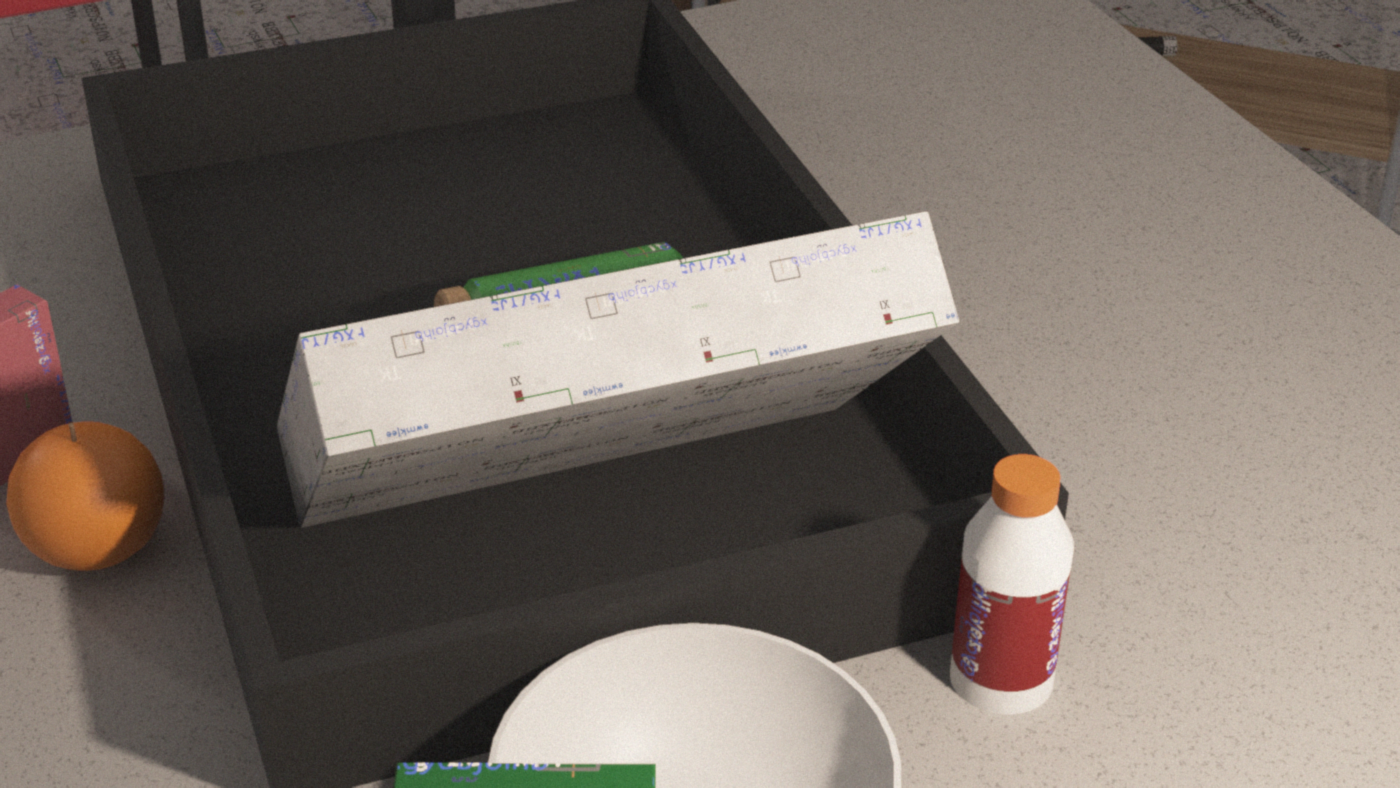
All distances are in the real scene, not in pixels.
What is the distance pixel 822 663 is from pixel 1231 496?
31.1 centimetres

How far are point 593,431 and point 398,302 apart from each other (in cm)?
28.0

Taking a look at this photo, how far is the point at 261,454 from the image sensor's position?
117.2 cm

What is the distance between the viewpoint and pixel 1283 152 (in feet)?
4.78

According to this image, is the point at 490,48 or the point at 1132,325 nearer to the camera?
the point at 1132,325

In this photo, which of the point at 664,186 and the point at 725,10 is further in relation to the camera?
the point at 725,10

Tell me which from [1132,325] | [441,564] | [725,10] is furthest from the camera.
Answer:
[725,10]

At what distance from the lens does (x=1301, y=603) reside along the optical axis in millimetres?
1083

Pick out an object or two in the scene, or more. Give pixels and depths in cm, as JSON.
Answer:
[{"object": "box", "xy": [603, 366], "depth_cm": 97.2}]

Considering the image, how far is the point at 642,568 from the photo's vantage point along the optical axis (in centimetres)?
109.7

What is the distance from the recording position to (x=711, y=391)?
1.03 m

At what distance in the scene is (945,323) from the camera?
101.9 centimetres

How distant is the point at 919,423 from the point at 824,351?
0.18 metres

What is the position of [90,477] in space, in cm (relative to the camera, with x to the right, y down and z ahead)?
(-30.5, 4.2, 105.5)

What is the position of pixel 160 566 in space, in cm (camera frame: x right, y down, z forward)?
(-28.1, 9.0, 110.0)

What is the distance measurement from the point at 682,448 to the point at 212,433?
0.868 ft

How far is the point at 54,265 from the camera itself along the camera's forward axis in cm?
133.1

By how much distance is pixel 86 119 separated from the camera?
3106 millimetres
